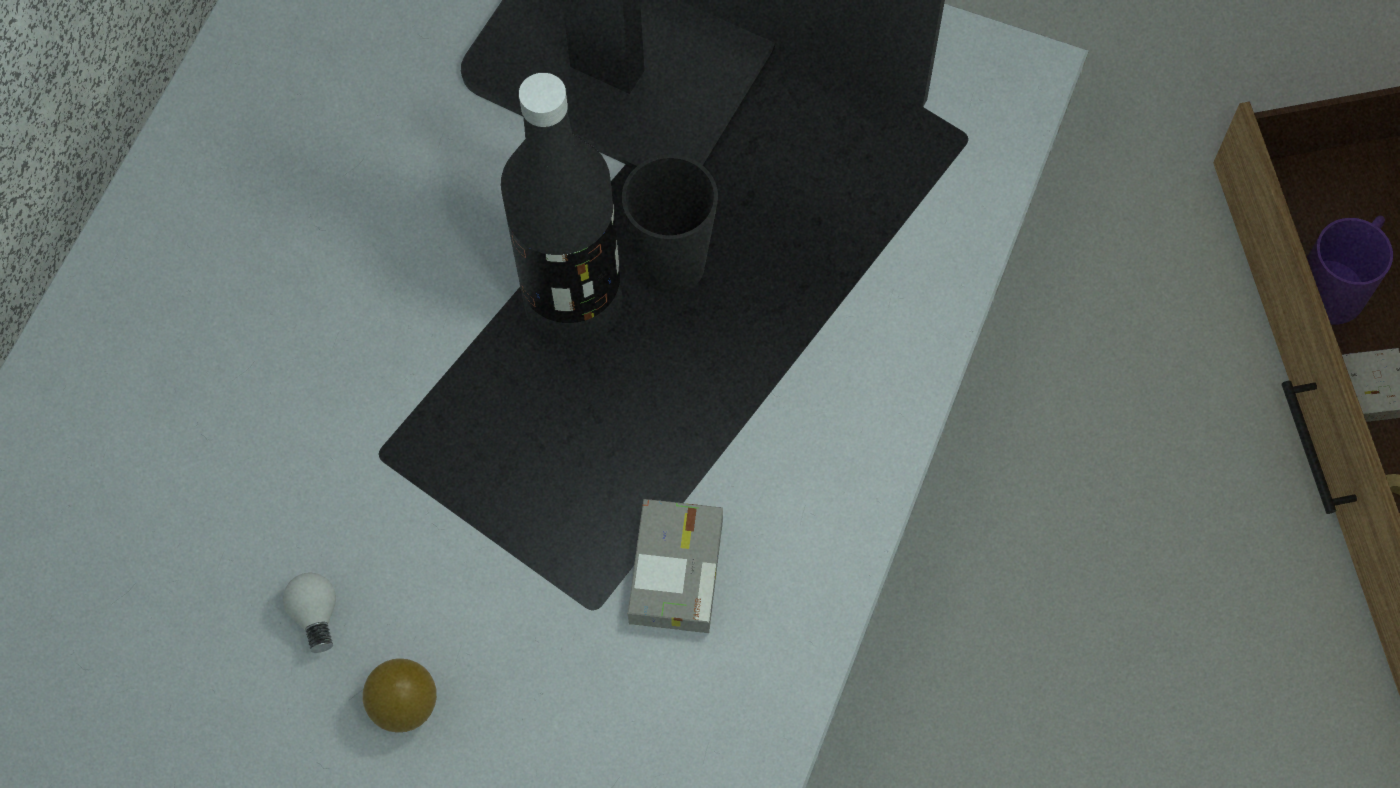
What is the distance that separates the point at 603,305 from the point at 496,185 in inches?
6.53

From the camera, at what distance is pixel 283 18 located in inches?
65.90

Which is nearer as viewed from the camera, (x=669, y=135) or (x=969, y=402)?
(x=669, y=135)

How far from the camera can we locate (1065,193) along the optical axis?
2.377 meters

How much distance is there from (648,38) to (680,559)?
1.493 ft

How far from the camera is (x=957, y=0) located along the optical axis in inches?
97.89

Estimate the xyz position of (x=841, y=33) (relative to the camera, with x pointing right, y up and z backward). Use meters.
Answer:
(0.102, 0.259, -1.452)

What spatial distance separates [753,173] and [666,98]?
0.311ft

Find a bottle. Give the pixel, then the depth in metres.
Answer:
[561, 221], 1.376 metres

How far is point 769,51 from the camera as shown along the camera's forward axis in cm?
164.5

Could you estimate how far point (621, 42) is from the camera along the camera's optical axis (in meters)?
1.565

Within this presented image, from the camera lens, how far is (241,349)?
155.3 cm

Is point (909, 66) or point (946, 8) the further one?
point (946, 8)

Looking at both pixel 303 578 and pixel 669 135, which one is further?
pixel 669 135

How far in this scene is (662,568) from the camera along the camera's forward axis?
145.1 cm

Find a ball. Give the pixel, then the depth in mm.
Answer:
(399,695), 1391 mm

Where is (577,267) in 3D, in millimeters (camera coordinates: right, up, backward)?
(-87, 90, -1436)

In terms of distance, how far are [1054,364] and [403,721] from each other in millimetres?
1110

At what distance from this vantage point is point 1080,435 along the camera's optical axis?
2.254m
